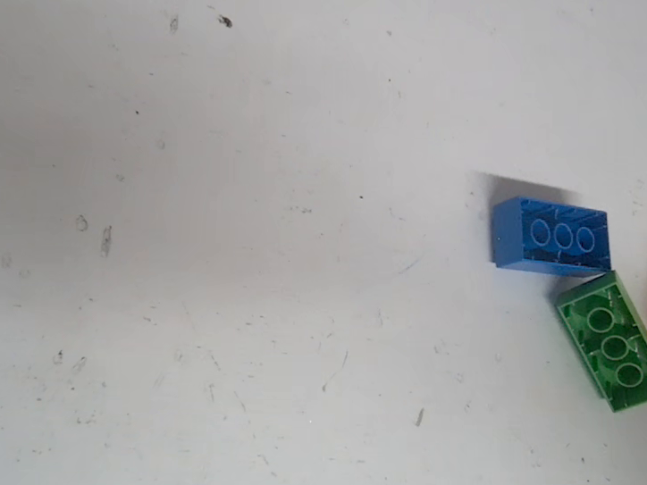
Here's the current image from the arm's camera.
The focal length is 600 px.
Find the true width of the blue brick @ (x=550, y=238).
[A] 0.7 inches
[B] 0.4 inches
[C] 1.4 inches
C
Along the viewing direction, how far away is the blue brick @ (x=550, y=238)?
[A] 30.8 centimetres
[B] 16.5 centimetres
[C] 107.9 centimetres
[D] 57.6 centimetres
A
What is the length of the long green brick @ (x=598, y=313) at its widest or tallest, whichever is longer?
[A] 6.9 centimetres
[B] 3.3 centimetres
A
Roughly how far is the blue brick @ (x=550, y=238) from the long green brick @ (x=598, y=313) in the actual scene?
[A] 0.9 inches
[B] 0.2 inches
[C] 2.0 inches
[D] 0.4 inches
C
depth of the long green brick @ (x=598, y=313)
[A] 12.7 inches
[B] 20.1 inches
A
